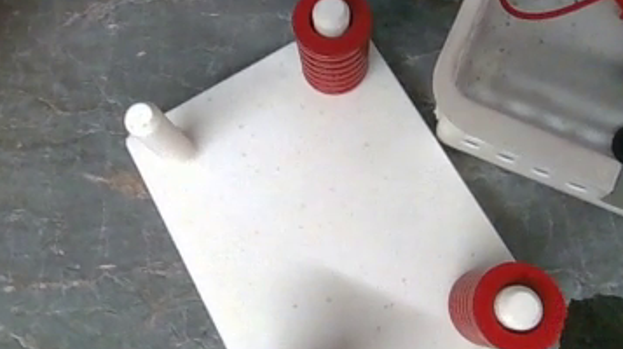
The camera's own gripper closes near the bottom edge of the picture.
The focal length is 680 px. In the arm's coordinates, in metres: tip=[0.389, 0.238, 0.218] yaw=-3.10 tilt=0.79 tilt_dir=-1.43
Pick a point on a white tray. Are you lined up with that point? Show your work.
White tray: at (533, 96)
Spot straight below the gripper: (306, 333)
Offset right in the image ≈ 0.103 m
Offset up in the image ≈ 0.099 m
Image right, in the arm's axes = (cos(yaw), sin(yaw)) = (cos(-3.10), sin(-3.10)) = (-0.999, -0.042)
Image up, in the arm's axes = (-sin(yaw), cos(yaw)) = (0.042, -0.999)
Move = offset right × image right + offset up × image up = 0.103 × (-0.999, -0.042) + 0.099 × (0.042, -0.999) = (-0.099, -0.103) m
Target = tip + move = (0.389, 0.238) + (-0.099, -0.103) = (0.290, 0.135) m
Distance to move = √((-0.099)² + (-0.103)²) = 0.143 m
Lined up (within 0.02 m)? 0.143 ≥ 0.02, so no
